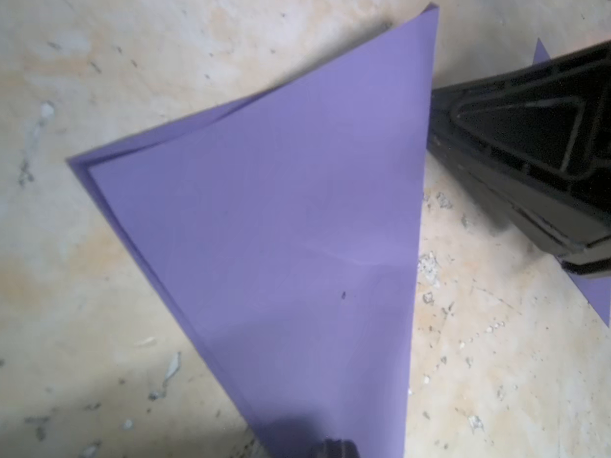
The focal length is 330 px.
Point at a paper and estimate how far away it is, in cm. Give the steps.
Pixel: (260, 203)
Edge pixels: (131, 254), (415, 276)
Apparent span = √((415 - 131)² + (276 - 254)²) = 285 px
Real span ≈ 9.0 cm
Distance = focal length × real span / apparent span = 330 × 9.0 / 285 = 10.4 cm
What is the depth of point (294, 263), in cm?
9.7
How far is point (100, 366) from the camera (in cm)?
7.1
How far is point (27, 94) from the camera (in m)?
0.070
